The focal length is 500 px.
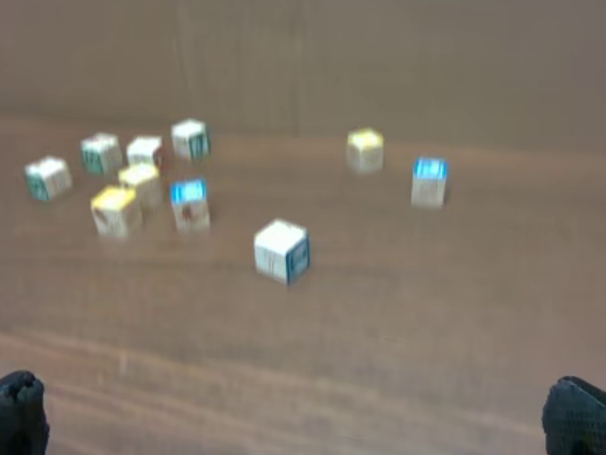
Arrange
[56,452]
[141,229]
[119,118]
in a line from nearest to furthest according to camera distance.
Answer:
1. [56,452]
2. [141,229]
3. [119,118]

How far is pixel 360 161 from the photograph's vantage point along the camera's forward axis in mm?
519

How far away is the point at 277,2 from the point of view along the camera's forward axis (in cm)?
54.9

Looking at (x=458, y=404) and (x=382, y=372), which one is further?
(x=382, y=372)

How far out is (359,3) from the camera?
0.527 meters

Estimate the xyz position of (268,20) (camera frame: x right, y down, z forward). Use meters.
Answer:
(-0.039, -0.235, 0.564)

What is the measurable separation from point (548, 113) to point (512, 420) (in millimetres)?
380

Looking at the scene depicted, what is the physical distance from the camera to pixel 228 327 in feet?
1.126

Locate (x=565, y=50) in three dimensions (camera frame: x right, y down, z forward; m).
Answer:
(0.266, -0.180, 0.500)

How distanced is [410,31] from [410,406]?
15.71 inches

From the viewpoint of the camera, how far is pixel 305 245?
15.17 inches

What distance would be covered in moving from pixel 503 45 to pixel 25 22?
0.604m

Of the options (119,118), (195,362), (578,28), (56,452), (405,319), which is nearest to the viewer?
(56,452)

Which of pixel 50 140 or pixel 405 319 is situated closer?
pixel 405 319

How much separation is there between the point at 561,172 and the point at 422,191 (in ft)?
0.542

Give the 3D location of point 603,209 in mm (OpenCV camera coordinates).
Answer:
(272, -16, 448)

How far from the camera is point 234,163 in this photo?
566 millimetres

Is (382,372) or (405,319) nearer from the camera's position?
(382,372)

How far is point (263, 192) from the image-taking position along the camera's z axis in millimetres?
502

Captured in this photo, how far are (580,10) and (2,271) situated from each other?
576mm

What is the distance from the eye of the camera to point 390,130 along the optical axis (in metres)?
0.593

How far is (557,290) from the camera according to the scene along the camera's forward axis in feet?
1.181

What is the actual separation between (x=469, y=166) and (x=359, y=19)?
198 mm
